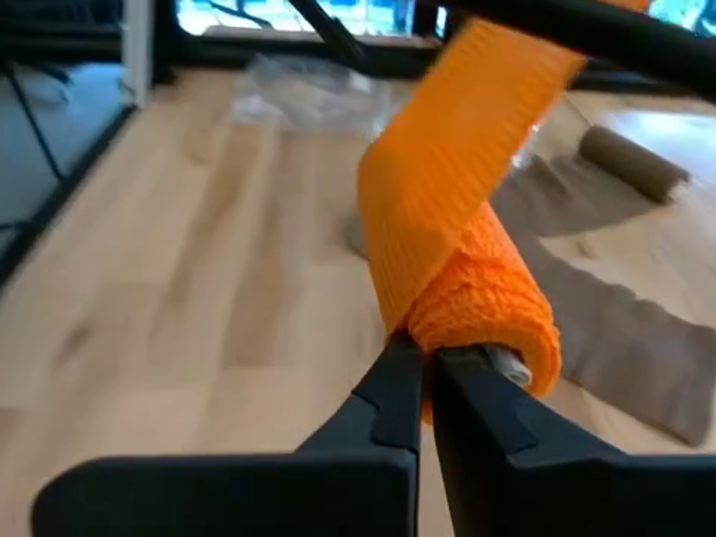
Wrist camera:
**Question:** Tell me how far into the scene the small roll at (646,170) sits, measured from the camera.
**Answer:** Approximately 42.7 centimeters.

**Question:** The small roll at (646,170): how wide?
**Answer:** Approximately 3.4 centimeters.

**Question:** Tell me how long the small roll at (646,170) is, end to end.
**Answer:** Approximately 9.6 centimeters.

